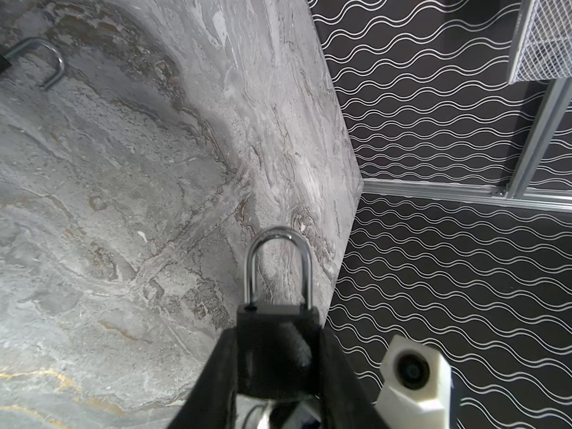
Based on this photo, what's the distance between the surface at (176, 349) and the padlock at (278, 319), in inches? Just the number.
10.8
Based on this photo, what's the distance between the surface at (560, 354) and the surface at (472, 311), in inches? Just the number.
5.6
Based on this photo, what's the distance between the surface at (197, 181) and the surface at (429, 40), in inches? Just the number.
19.7
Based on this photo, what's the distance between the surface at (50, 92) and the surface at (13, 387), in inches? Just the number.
8.2
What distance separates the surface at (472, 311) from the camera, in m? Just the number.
0.607
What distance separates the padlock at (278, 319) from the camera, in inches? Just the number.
3.3
